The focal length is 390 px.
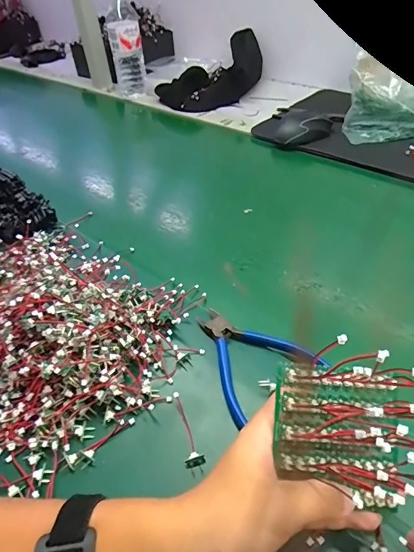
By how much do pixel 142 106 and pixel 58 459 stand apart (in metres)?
0.904

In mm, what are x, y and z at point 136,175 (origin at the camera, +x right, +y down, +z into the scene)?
(-211, -299, 1154)

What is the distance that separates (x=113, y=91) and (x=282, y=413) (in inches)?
40.26

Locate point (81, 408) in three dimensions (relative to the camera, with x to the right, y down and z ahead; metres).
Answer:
(-0.108, 0.114, 0.333)

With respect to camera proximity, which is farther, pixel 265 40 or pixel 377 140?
pixel 265 40

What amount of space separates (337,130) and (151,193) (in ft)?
1.946

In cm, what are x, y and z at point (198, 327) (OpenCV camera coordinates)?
(-0.9, 5.3, 40.3)

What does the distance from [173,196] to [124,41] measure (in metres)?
0.413

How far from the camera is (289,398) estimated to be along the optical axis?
9.96 inches

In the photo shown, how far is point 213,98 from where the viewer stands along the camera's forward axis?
89.0 centimetres

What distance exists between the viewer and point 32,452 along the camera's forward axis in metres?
0.316

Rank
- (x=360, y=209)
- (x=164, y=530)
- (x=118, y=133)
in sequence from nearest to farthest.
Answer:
(x=164, y=530) < (x=360, y=209) < (x=118, y=133)

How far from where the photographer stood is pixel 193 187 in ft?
3.703

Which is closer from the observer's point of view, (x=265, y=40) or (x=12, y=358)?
(x=12, y=358)

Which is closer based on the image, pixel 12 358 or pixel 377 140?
pixel 12 358

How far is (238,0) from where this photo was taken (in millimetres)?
1237

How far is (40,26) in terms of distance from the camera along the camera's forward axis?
168.5 cm

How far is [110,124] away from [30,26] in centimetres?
104.7

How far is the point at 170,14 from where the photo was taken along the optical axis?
1.198 meters

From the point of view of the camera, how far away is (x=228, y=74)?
910 millimetres

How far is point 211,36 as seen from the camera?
4.133 feet

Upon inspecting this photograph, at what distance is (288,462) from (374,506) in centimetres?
6.1

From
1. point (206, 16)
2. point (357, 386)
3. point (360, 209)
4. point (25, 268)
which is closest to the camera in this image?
point (357, 386)
